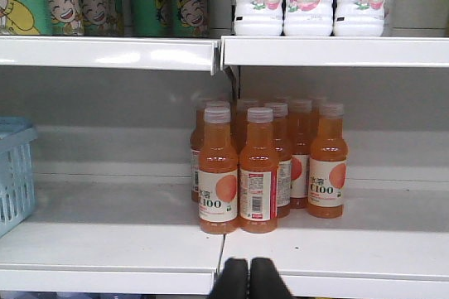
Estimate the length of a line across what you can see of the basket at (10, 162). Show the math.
Physical size ≈ 18.8 cm
Edges: (10, 118), (10, 229)
Size in the image = 229 − 118 = 111 px
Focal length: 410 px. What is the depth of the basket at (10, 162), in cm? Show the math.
Depth = focal length × physical size ÷ size in the image = 410 × 18.8 ÷ 111 = 69.4 cm
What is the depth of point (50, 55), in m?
0.453
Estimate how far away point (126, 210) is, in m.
0.736
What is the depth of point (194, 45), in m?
0.449
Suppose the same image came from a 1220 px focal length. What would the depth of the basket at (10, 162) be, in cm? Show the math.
Depth = focal length × physical size ÷ size in the image = 1220 × 18.8 ÷ 111 = 206.6 cm
